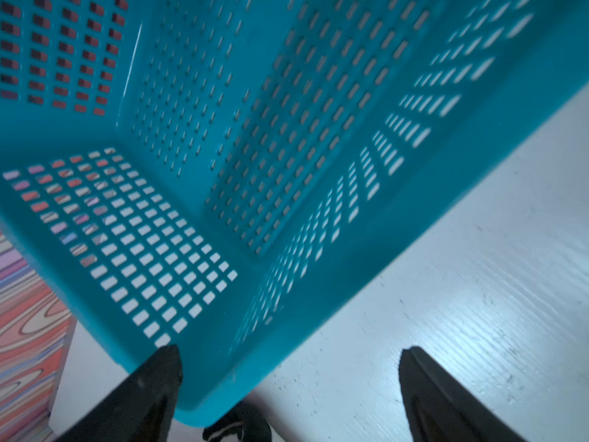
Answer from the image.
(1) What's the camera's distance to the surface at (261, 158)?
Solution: ~7.8 inches.
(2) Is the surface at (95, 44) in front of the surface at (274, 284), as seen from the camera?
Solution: Nope.
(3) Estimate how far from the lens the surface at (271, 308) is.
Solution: ~4.8 inches.
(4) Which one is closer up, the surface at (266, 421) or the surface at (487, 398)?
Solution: The surface at (487, 398).
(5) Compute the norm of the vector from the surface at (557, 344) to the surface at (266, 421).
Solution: ~10.5 inches.
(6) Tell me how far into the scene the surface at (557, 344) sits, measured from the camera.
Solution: ~6.0 inches.
